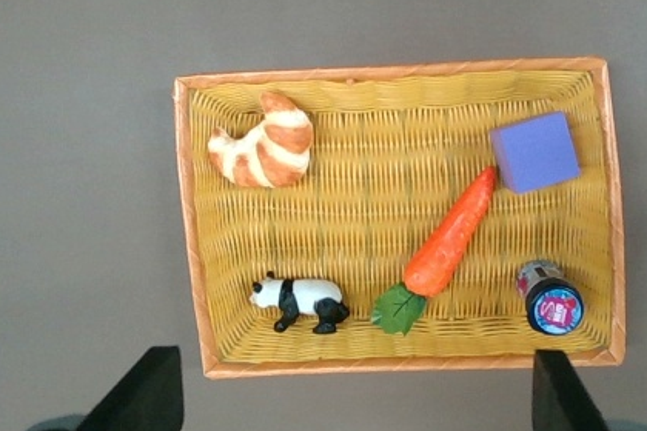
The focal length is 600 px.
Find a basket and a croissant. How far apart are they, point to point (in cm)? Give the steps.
Basket: at (401, 133), depth ≈ 60.3 cm
Croissant: at (268, 159), depth ≈ 56.0 cm
Offset in the image plane ≈ 12.7 cm
Depth offset = 60.3 − 56.0 = 4.3 cm
Distance = √(offset in the image plane² + depth offset²) = √(12.7² + 4.3²) = 13.4 cm
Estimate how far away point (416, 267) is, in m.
0.575
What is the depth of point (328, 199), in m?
0.609
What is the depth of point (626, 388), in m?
0.613
